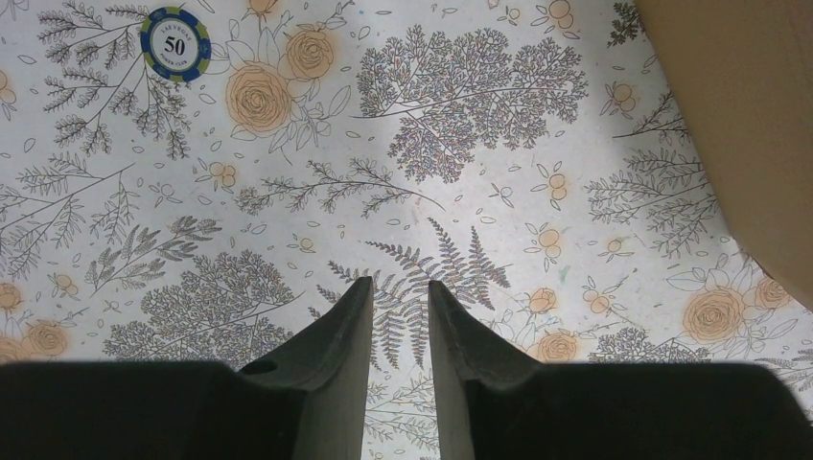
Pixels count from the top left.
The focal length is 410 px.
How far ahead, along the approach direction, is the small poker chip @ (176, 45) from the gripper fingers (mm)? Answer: 152mm.
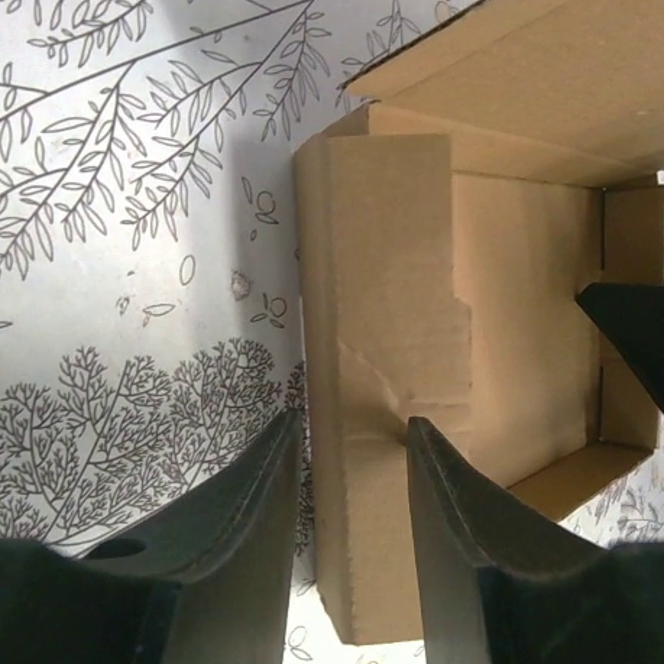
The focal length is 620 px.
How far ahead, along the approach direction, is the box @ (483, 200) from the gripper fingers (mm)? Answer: 115mm.
